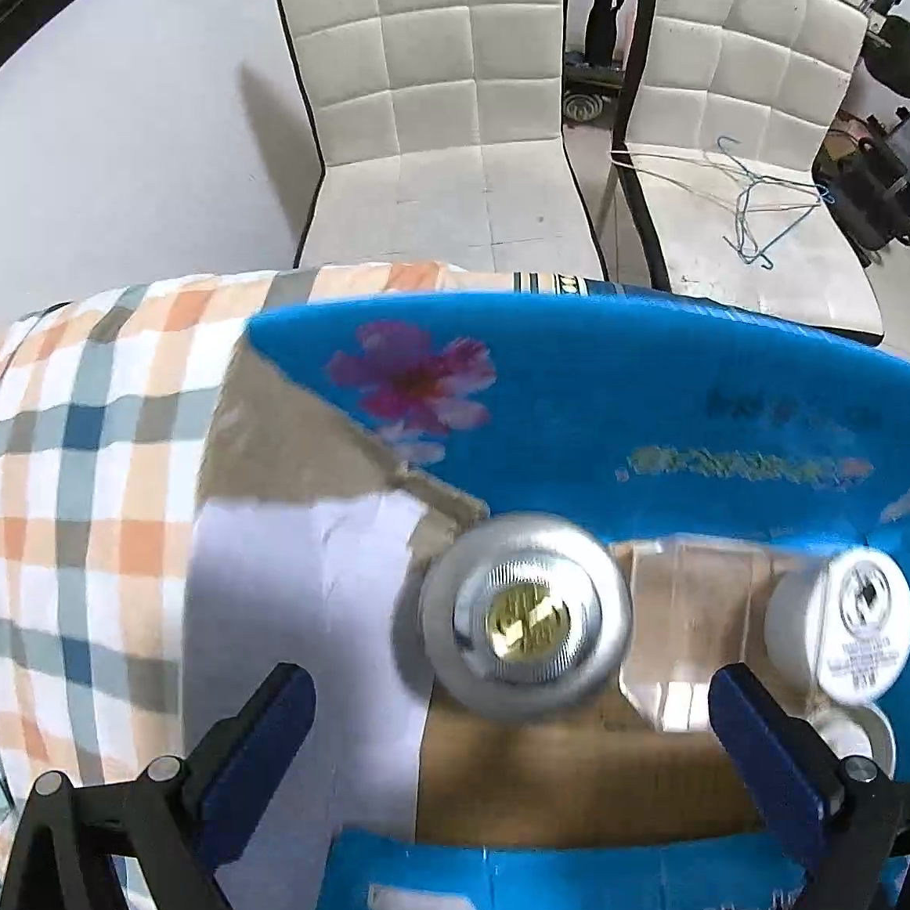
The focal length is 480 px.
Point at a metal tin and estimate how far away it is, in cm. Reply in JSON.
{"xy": [525, 609], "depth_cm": 14.6}
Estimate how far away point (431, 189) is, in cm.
59.3
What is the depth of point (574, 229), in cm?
57.2
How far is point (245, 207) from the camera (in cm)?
62.7
